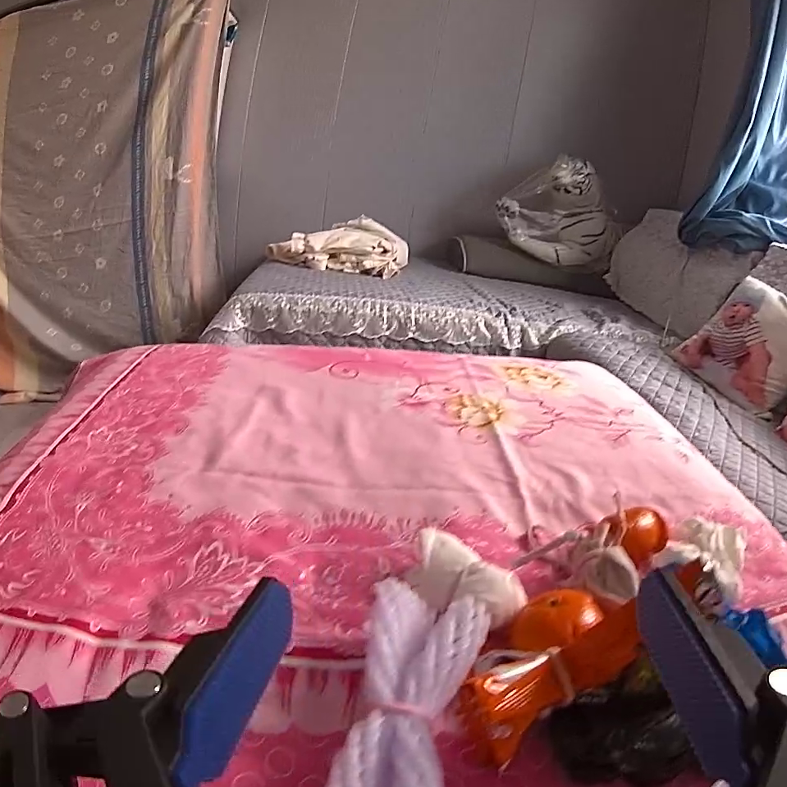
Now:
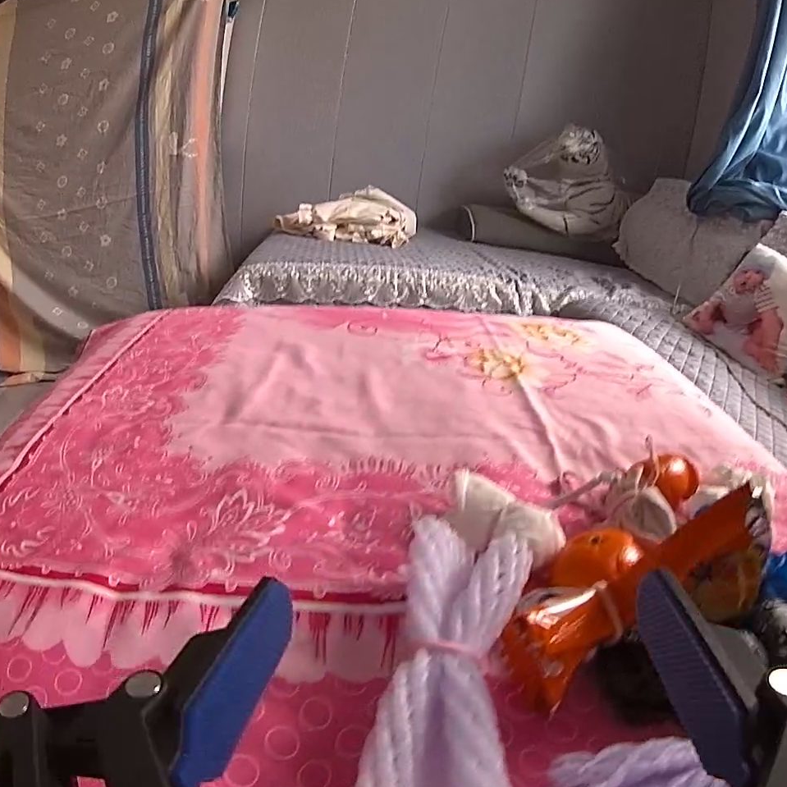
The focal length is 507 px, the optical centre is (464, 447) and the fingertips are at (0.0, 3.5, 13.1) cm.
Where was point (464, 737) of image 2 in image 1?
out of view
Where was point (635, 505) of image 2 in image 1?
[598, 564]
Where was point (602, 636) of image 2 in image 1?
[554, 699]
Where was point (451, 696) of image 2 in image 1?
[400, 757]
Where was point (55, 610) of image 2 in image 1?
[40, 653]
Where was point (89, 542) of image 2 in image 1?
[72, 587]
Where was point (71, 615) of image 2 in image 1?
[55, 659]
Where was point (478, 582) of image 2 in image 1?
[433, 645]
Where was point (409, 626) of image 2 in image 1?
[367, 686]
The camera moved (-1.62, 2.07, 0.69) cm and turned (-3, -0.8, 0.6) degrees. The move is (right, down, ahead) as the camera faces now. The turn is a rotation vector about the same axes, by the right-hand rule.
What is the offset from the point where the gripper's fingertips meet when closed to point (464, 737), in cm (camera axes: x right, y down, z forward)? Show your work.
In image 1: out of view, so can't triangulate
Depth by eye: about 15.1 cm
Right of the camera: about 0.0 cm
Down from the camera: about 9.8 cm
From the fingertips = (right, down, depth) - fingertips = (0.0, 9.8, 15.1) - (0.0, 3.5, 13.1) = (0.0, 6.3, 2.0) cm
Between the fingers? no
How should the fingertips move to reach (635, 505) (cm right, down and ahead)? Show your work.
In image 1: (598, 564)
Lens distortion: too large to triangulate
Depth by eye: about 29.7 cm
Right of the camera: about 10.5 cm
Down from the camera: about 3.5 cm
From the fingertips = (right, down, depth) - fingertips = (10.5, 3.5, 29.7) - (0.0, 3.5, 13.1) = (10.5, 0.0, 16.6) cm
Between the fingers? no
